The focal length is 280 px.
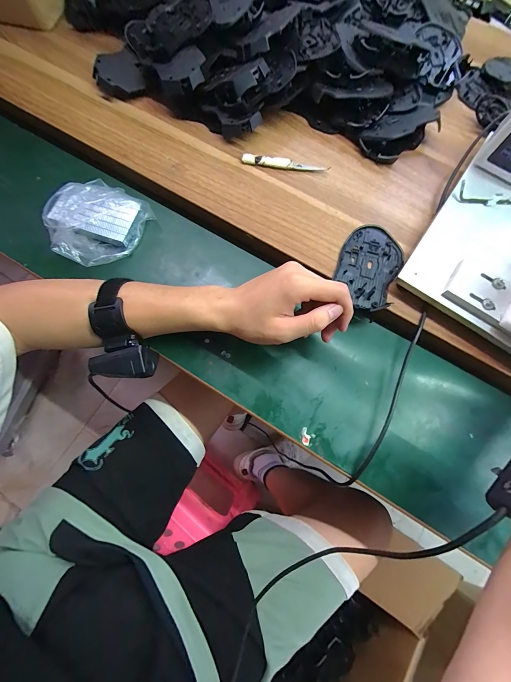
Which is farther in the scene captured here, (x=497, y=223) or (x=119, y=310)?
(x=497, y=223)

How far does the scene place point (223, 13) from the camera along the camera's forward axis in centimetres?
38.8

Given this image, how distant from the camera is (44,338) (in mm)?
299

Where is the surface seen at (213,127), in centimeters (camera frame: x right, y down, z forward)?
(-5.8, -29.5, 38.4)

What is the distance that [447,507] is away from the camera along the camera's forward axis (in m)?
0.293

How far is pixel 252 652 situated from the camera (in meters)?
0.361

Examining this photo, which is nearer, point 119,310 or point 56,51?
point 119,310

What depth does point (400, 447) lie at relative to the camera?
0.313m

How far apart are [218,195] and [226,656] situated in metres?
0.591

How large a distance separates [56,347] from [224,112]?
1.181 ft

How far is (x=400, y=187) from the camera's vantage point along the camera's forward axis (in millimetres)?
380

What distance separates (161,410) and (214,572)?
252 mm

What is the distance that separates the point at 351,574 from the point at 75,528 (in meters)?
0.390

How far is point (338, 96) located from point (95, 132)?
1.097ft

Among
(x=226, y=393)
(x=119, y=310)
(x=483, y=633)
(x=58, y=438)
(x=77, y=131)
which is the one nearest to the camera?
(x=483, y=633)

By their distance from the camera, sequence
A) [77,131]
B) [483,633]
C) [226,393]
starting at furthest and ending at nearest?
[77,131] → [226,393] → [483,633]

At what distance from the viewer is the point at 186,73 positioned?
358 mm

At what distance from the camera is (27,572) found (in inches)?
13.75

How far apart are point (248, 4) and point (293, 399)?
22.01 inches

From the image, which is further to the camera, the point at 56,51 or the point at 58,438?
the point at 58,438

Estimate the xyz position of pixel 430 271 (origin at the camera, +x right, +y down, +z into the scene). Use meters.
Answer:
(0.197, -0.079, 0.313)

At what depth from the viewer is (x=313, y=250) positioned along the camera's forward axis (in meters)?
0.345

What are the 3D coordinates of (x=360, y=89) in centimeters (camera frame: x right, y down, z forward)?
(14.5, -34.8, 38.5)
